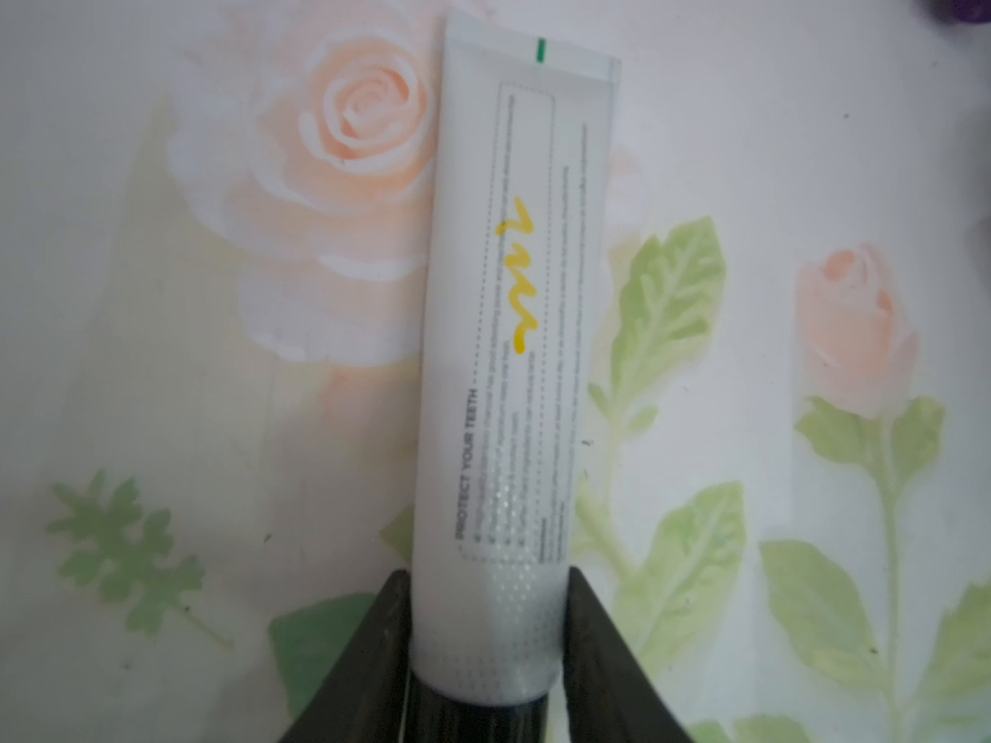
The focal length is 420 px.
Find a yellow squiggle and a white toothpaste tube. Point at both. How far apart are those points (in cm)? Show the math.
Yellow squiggle: pixel (515, 261), depth ≈ 9.7 cm
White toothpaste tube: pixel (528, 88), depth ≈ 10.6 cm
Gap in the image plane ≈ 4.4 cm
Depth gap = 10.6 - 9.7 = 0.9 cm
Distance = sqrt(gap in the image plane^2 + depth gap^2) = sqrt(4.4^2 + 0.9^2) = 4.5 cm
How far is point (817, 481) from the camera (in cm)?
11.5
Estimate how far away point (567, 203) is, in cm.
10.4
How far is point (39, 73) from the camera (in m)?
0.09
